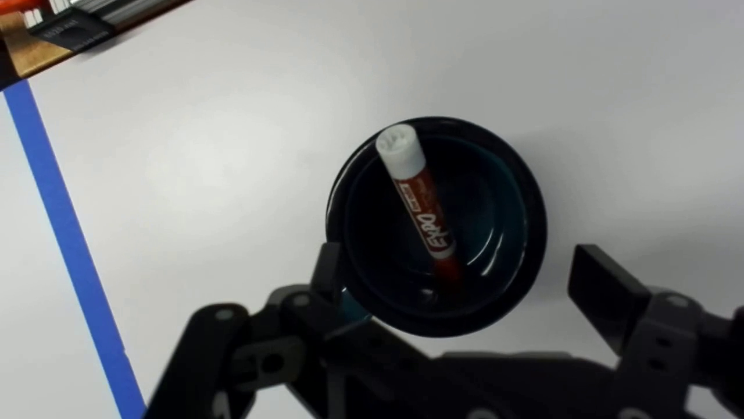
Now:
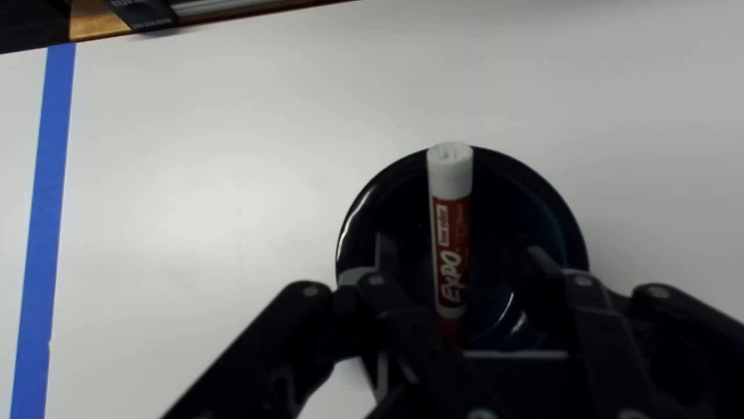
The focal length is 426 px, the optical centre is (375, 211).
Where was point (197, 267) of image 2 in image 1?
[220, 260]
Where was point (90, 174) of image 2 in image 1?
[96, 203]
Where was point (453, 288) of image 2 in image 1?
[437, 238]
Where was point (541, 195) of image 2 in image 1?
[496, 154]
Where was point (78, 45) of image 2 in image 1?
[30, 80]
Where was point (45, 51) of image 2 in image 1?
[3, 94]
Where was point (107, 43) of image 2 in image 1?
[56, 70]
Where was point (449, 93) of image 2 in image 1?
[400, 38]
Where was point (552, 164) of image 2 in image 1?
[513, 86]
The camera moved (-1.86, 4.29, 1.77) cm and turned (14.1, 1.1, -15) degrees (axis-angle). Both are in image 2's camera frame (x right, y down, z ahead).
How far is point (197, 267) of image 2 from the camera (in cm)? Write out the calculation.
In image 1: (220, 260)
Lens distortion: small
Corrected for the turn = (220, 260) rotated by (-14.1, -1.1, 15) degrees = (181, 324)
Shift in y = 324 - 267 = 57 px
Pixels from centre = 324 - 211 = 113 px
Depth = (focal length * move down - pixels from centre * move ahead) / shift = (426 * 4.29 - 113 * 1.77) / 57 = (1827.54 - 200.01) / 57 = 1627.53 / 57 = 28.6 cm
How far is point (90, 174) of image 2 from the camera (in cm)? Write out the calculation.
In image 1: (96, 203)
Lens distortion: small
Corrected for the turn = (96, 203) rotated by (-14.1, -1.1, 15) degrees = (81, 233)
Shift in y = 233 - 174 = 59 px
Pixels from centre = 233 - 211 = 22 px
Depth = (focal length * move down - pixels from centre * move ahead) / shift = (426 * 4.29 - 22 * 1.77) / 59 = (1827.54 - 38.94) / 59 = 1788.6 / 59 = 30.3 cm
